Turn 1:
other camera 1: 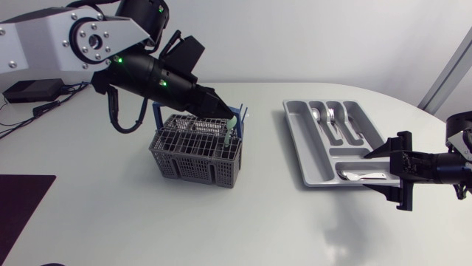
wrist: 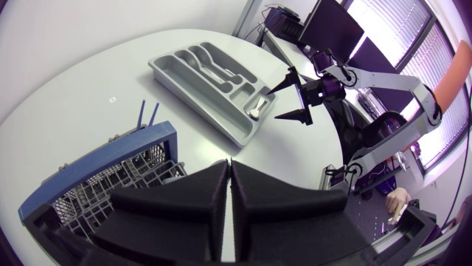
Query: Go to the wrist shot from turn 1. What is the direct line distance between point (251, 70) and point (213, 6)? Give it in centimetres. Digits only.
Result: 53.0
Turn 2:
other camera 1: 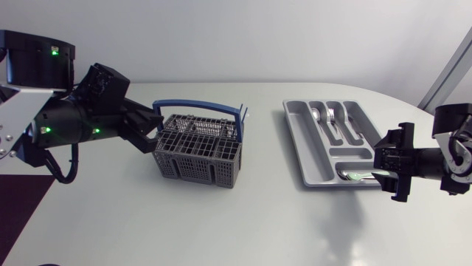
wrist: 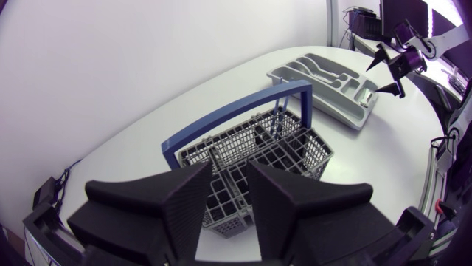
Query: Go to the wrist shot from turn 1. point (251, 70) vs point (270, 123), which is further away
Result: point (251, 70)
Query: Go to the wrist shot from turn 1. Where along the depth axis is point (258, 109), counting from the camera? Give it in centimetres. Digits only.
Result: 53.2
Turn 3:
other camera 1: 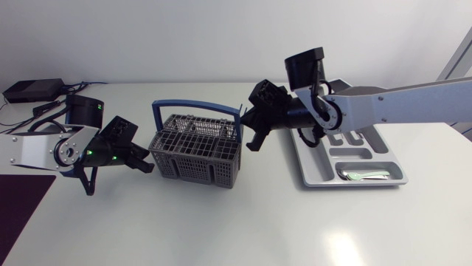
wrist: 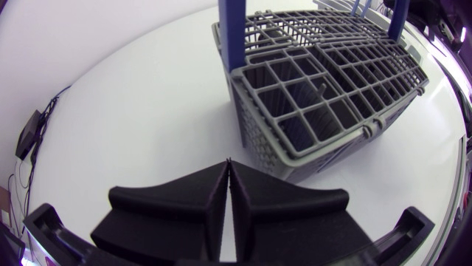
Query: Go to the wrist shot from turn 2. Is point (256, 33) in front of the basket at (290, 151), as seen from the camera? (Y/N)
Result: N
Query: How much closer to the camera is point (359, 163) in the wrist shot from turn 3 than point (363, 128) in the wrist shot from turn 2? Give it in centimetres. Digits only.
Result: 19.5
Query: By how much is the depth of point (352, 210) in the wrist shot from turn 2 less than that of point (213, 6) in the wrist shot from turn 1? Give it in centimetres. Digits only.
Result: 80.2
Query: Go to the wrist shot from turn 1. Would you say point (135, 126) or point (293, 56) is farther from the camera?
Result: point (293, 56)
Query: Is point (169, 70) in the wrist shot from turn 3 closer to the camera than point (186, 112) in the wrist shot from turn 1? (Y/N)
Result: Y
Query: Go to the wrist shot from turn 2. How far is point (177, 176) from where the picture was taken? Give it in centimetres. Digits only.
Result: 7.0
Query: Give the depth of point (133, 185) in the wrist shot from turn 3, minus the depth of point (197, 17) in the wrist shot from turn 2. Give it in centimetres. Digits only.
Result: -38.4
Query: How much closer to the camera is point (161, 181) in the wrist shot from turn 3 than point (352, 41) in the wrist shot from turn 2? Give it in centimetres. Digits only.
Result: 84.6
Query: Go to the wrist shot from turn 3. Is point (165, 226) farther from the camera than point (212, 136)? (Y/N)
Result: N
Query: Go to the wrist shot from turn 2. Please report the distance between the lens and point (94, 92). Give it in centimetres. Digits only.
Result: 47.1
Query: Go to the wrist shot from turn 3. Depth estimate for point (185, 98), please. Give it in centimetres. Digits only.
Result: 25.8
